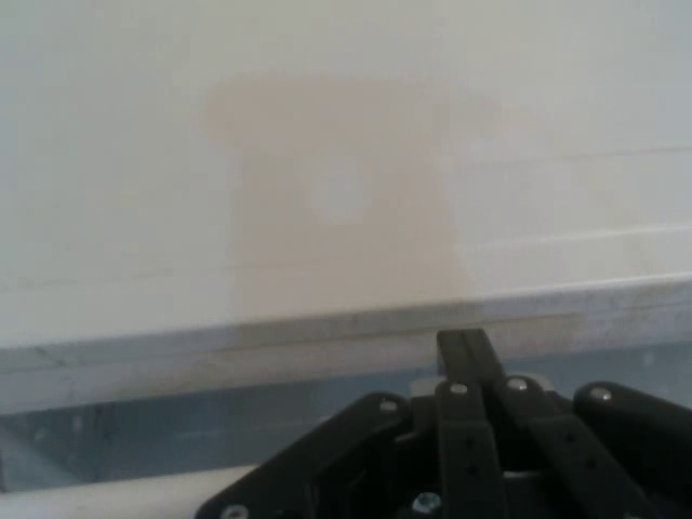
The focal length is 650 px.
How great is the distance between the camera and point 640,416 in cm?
12.7

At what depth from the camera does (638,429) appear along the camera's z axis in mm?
127

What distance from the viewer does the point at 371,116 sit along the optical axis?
0.818ft

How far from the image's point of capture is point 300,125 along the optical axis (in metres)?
0.245

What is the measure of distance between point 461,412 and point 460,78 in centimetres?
17.1

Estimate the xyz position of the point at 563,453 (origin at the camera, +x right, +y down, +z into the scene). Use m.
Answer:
(0.035, 0.032, 0.107)

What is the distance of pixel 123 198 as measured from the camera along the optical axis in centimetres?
23.2

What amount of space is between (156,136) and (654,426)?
189 mm

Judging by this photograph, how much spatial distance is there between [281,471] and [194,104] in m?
0.175

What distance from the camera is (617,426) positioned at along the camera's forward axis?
0.130 metres

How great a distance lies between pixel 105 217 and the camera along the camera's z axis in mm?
229

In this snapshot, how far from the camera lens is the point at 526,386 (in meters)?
0.136

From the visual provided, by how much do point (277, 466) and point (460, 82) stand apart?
0.626 feet

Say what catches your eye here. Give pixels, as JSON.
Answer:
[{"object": "handle", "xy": [108, 501]}]

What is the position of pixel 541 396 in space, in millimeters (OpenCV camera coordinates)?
(39, 28, 133)
